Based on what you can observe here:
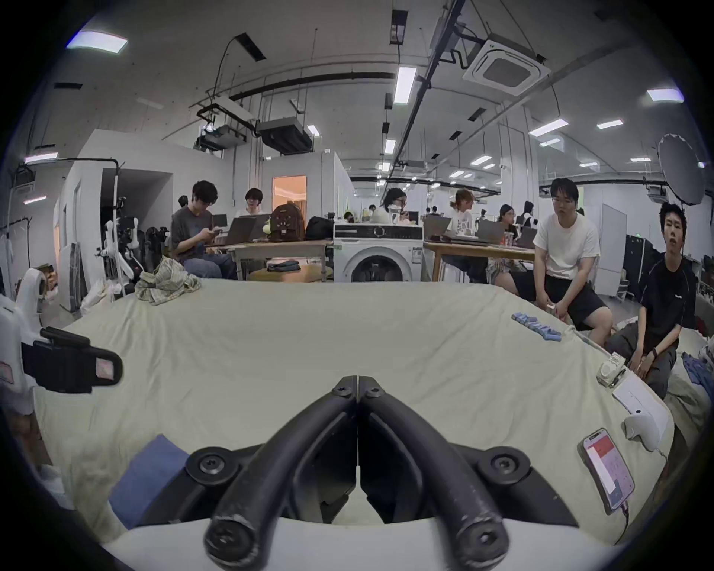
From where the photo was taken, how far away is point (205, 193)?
52.58 inches

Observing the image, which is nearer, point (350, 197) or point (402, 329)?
point (402, 329)

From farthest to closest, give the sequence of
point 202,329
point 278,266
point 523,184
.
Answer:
point 523,184 → point 278,266 → point 202,329

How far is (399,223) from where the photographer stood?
1.320m

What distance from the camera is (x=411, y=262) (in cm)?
135.0

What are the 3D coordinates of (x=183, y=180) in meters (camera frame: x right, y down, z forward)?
(-4.097, -2.489, 3.468)

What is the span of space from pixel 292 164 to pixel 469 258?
577.3 cm

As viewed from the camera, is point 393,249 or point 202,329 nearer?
point 202,329

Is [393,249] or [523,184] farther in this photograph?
[523,184]

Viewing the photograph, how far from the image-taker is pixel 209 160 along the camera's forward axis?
4.138m

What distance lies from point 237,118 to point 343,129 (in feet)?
12.392

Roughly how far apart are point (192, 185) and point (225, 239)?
4.462 m

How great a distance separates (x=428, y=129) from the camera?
20.179 ft

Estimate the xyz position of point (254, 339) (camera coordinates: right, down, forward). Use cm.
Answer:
(-25.0, 13.2, 46.8)

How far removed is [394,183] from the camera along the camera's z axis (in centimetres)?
712.8

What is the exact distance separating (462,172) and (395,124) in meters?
2.973

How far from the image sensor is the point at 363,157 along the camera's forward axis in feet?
22.023

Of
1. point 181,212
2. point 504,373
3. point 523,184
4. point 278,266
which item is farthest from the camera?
point 523,184

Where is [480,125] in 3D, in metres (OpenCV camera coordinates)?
(4.321, -5.598, 5.151)

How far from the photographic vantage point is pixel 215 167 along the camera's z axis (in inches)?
174.45

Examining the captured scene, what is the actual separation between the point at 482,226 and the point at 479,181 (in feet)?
22.214

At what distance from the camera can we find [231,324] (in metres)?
0.539

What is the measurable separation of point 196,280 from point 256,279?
78.0 cm
